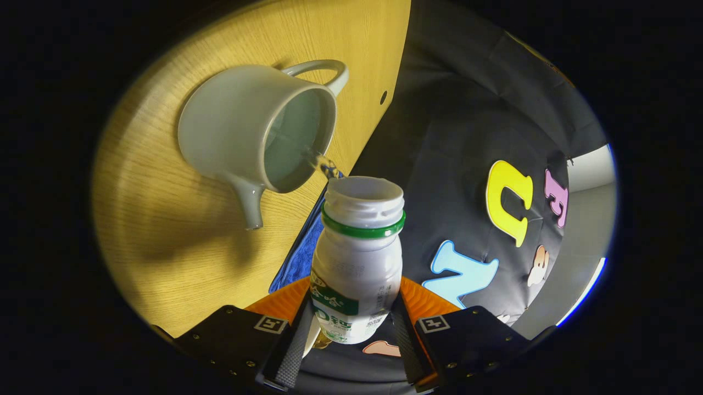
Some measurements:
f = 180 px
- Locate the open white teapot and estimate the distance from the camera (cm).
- [230, 126], 5.3 cm
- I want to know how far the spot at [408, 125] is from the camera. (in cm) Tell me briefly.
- The camera is 61.0 cm from the spot at [408, 125].
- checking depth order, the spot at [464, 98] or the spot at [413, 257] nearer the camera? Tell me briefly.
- Looks like the spot at [413, 257].
